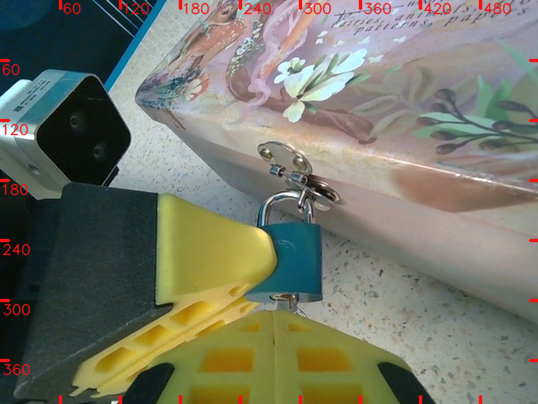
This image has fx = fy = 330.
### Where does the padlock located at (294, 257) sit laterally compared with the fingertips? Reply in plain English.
6 mm right to line up with the padlock located at (294, 257).

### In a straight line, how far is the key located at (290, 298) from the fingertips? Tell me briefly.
approx 11 mm

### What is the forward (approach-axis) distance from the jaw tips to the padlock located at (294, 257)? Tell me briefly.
17 mm forward.

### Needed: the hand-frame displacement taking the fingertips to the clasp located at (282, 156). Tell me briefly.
2 mm right, 39 mm up and 37 mm forward, gripper frame.

